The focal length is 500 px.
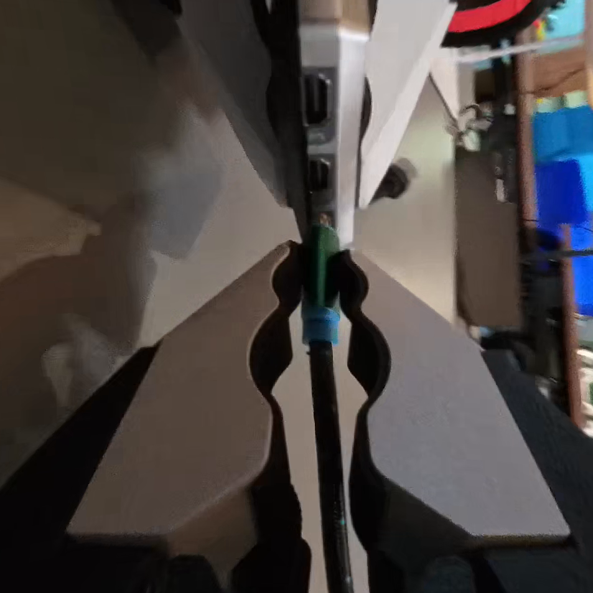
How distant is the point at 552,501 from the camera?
66 millimetres

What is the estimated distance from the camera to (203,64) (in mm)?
137

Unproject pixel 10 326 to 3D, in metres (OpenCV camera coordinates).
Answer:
(-0.060, 0.007, 0.110)

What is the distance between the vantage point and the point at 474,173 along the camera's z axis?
691 mm

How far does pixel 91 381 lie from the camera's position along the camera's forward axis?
0.416 feet

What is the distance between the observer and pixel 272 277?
12.0 cm

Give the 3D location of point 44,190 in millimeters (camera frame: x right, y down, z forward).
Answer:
(-57, -24, 119)

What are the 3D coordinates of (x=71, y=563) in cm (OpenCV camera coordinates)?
(-2.7, 3.3, 6.3)

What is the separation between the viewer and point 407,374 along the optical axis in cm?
8.9

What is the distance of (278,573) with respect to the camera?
7.00 inches

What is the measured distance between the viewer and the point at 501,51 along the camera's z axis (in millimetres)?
576

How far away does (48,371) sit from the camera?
11.7 cm

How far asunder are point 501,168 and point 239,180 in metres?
0.608
